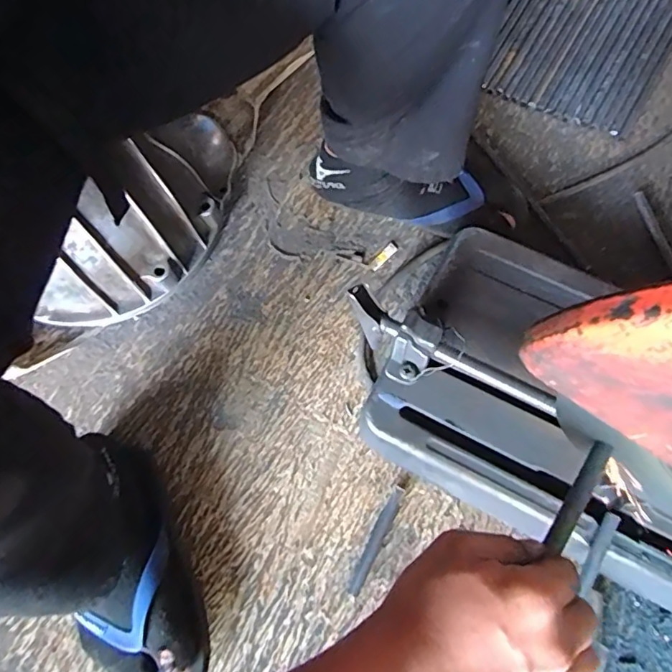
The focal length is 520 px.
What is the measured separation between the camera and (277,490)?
55.1cm

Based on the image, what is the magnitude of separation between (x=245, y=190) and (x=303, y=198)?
7.5 centimetres

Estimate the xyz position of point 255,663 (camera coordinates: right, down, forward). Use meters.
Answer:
(-0.077, 0.313, 0.498)

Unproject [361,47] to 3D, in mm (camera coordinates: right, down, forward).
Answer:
(17, -194, 350)

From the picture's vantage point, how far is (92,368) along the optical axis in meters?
0.598

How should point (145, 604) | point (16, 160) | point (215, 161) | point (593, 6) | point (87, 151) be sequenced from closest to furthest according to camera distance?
point (16, 160) < point (87, 151) < point (145, 604) < point (215, 161) < point (593, 6)

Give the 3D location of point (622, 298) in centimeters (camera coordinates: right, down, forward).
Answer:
(10.7, -1.4, 19.4)

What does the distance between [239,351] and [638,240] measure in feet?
1.610

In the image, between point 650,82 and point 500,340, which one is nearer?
point 500,340

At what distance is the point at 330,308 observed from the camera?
615mm

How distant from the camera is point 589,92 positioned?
687mm

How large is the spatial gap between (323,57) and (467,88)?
0.119m

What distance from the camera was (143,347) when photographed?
606mm

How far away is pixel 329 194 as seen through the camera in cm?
62.5

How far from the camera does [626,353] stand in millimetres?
195

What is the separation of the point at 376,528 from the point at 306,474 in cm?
9.1

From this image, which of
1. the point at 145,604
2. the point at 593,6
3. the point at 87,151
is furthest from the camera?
the point at 593,6

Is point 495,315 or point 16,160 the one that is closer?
point 16,160

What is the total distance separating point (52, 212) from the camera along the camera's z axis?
1.153 feet

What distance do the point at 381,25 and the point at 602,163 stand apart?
1.506 feet

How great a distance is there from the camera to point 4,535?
24.8 cm

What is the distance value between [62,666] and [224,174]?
0.558 metres
